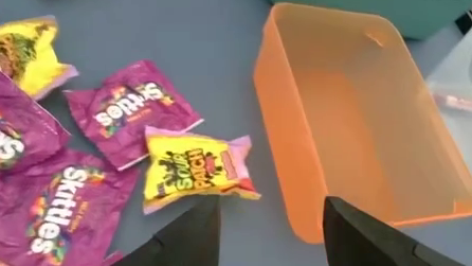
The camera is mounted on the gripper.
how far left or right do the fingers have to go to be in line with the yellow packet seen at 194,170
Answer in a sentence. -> I need to move sideways to line up with the yellow packet seen at 194,170, and the move is 0.044 meters left.
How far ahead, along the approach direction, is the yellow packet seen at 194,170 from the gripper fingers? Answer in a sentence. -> To be level with the yellow packet seen at 194,170, the gripper must still advance 0.114 meters.
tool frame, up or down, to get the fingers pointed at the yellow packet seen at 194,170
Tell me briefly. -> Go down.
